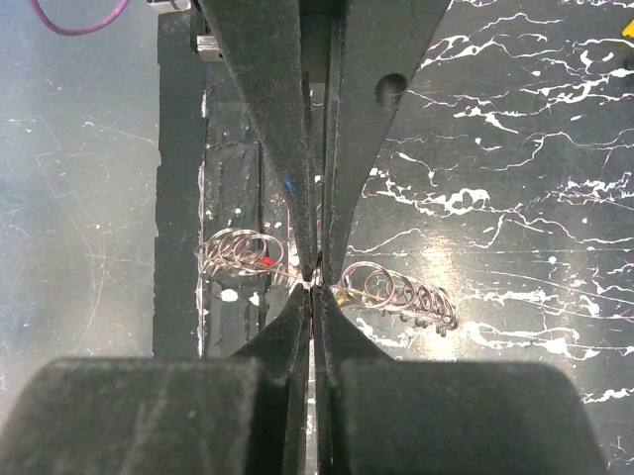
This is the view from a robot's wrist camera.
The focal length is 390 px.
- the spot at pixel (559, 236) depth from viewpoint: 37 centimeters.
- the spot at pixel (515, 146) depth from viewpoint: 38 centimeters.
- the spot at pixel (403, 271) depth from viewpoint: 39 centimeters.
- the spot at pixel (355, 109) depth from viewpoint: 10 centimeters.
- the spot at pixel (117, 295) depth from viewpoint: 43 centimeters.
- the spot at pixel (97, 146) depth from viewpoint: 45 centimeters.
